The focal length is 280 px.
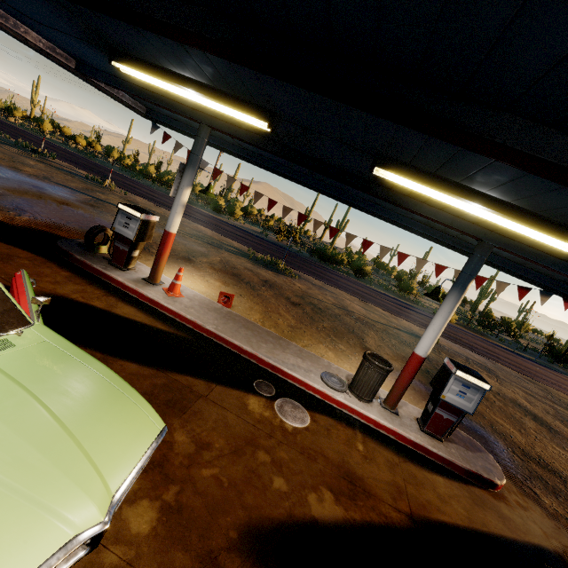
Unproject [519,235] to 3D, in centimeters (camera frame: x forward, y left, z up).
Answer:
(477, -395, 81)

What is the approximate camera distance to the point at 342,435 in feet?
16.3

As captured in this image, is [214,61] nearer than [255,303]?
Yes

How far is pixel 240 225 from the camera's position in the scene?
95.5ft

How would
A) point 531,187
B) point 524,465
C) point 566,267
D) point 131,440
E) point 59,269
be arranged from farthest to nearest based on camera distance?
point 524,465
point 59,269
point 566,267
point 531,187
point 131,440

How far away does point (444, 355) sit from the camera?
12438mm

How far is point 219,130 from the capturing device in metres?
6.25

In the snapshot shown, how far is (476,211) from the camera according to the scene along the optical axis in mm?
3781

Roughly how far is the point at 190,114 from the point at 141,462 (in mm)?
6569

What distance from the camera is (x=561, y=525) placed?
5215 mm

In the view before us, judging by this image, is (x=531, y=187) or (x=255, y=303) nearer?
(x=531, y=187)

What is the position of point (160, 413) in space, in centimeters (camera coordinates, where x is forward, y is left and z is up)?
(380, 166, -173)

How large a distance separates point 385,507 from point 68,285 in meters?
6.79

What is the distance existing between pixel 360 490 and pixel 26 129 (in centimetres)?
4816

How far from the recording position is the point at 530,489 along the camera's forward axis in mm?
5934

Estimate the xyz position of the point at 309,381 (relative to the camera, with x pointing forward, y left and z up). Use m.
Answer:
(5.83, -0.52, -1.99)

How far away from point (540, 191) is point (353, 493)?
4306 millimetres

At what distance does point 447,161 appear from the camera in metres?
3.20

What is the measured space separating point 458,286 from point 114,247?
774 centimetres

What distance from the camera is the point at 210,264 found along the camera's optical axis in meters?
11.1

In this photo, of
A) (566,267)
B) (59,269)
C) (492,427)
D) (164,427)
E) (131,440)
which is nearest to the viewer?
(131,440)

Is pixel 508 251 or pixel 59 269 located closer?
pixel 508 251

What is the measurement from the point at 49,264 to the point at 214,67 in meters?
5.51
